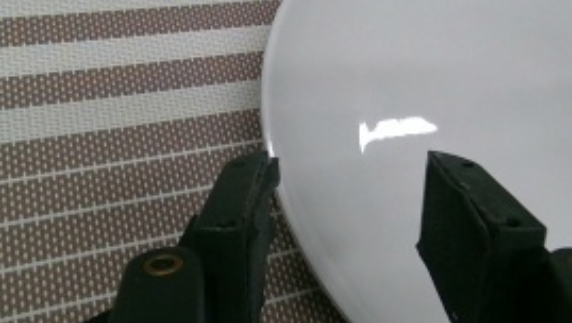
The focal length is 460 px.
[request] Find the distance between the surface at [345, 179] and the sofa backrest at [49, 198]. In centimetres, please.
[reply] Sofa backrest not visible
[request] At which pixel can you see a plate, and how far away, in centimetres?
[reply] [522, 105], 18.0 centimetres
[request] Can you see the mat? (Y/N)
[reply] Y
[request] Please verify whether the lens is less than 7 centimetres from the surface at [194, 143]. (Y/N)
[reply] N
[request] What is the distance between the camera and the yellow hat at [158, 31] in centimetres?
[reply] Not in this picture
